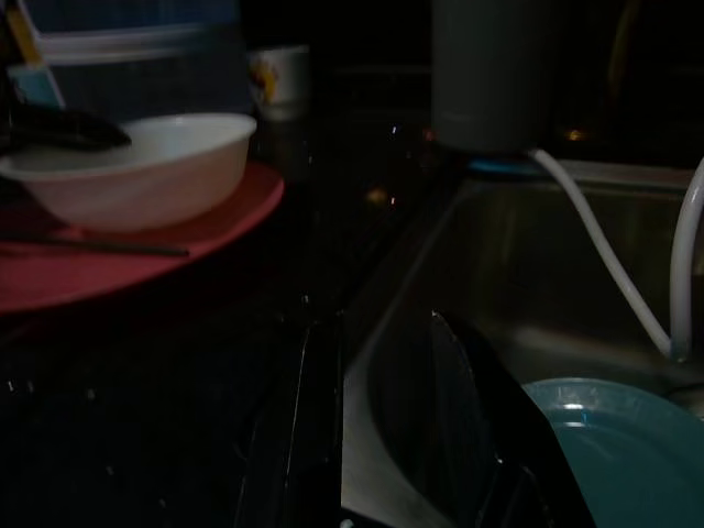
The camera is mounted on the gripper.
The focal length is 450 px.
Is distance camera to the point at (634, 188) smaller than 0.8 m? yes
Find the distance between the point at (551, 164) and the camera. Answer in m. 0.426
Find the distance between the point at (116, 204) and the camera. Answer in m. 0.260
